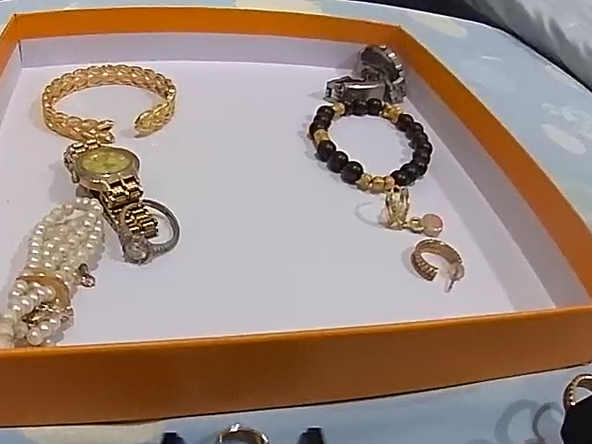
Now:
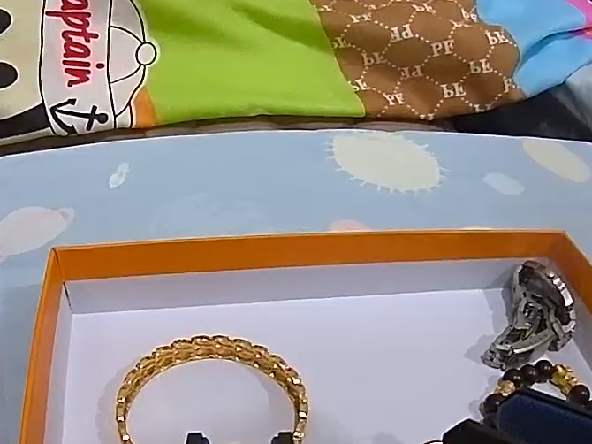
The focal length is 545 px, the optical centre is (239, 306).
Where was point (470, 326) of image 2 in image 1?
[318, 81]
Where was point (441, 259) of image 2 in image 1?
[294, 35]
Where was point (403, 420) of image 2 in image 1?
[251, 115]
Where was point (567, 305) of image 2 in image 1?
[397, 69]
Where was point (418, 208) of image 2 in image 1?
hidden
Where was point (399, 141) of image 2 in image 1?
out of view
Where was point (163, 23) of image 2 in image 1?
out of view
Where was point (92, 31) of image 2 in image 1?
out of view
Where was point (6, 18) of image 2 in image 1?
out of view
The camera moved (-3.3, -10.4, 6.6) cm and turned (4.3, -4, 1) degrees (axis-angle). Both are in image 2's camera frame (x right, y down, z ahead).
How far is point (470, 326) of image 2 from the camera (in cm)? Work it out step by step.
Same point in image 1: (318, 81)
Lens distortion: too large to triangulate
Depth by eye ≈ 19.9 cm
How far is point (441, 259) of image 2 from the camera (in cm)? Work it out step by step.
Same point in image 1: (294, 35)
Lens distortion: too large to triangulate
Depth by eye ≈ 20.0 cm
